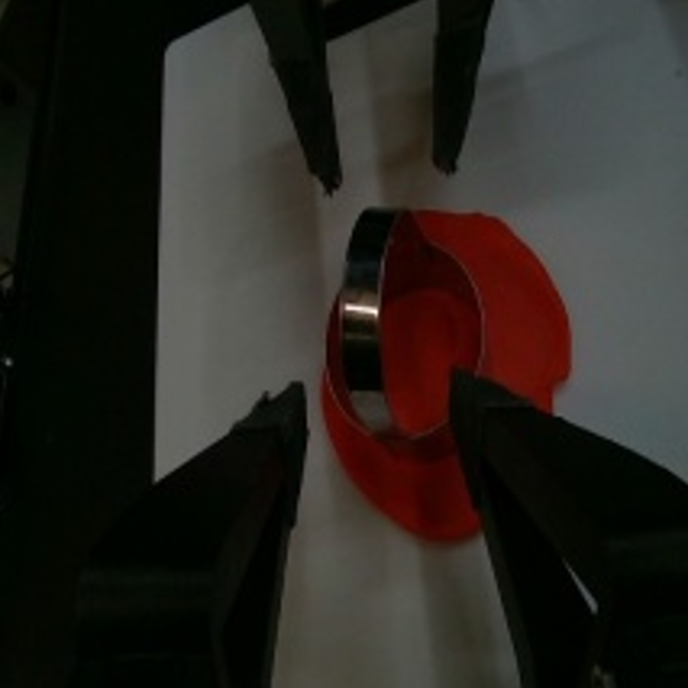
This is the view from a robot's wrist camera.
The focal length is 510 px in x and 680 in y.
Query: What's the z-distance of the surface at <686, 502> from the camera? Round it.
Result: 0.08 m
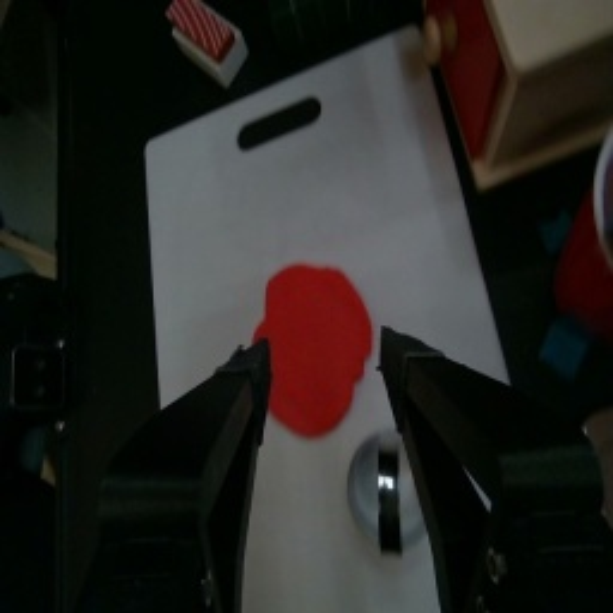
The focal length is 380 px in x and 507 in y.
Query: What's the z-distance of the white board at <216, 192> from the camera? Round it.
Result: 0.35 m
